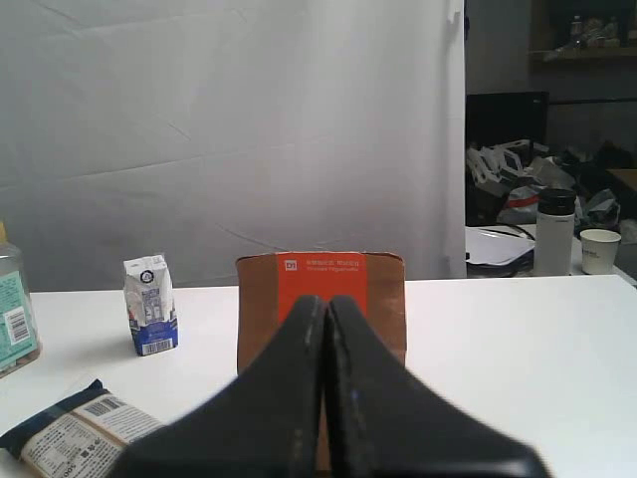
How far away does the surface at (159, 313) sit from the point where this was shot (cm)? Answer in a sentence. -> In camera coordinates, the surface at (159, 313) has a depth of 56.1 centimetres.
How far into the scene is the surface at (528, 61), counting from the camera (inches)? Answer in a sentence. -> The camera is separated from the surface at (528, 61) by 176.2 inches.
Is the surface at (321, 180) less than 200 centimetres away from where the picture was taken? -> yes
